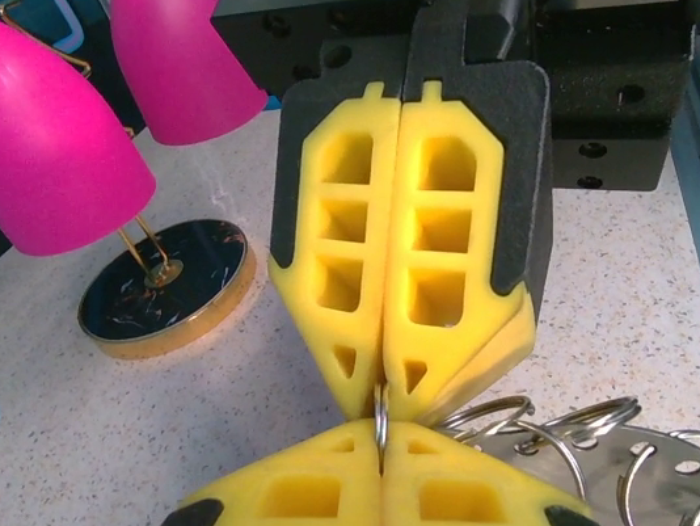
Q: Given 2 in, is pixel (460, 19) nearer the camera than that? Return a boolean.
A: False
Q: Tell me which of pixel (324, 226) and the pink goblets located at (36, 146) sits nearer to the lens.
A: Pixel (324, 226).
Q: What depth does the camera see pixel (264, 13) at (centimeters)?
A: 11 cm.
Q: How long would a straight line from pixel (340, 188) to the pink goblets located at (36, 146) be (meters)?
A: 0.21 m.
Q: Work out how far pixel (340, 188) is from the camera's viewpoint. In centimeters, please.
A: 10 cm.
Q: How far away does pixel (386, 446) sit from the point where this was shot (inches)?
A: 3 in.
